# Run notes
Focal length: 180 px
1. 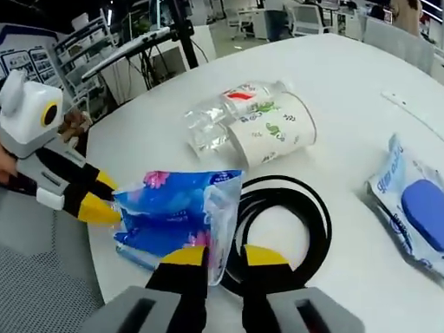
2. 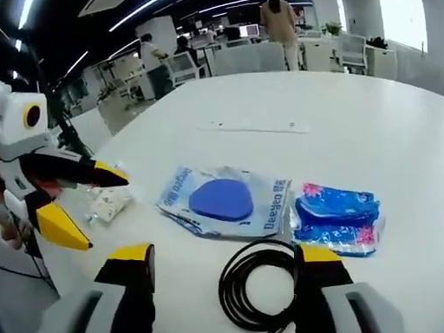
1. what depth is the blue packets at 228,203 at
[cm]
28.5 cm
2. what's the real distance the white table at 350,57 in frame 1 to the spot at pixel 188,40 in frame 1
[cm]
55.2 cm
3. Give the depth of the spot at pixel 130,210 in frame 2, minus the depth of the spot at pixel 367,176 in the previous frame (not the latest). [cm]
17.8 cm
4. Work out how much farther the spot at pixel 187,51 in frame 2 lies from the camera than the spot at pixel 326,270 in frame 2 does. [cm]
225.4 cm
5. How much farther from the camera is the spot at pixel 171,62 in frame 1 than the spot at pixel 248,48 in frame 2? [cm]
67.7 cm
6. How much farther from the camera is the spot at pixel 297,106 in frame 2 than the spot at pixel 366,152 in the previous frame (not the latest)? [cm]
31.9 cm
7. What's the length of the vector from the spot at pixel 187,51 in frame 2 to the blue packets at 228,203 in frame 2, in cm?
275.4 cm
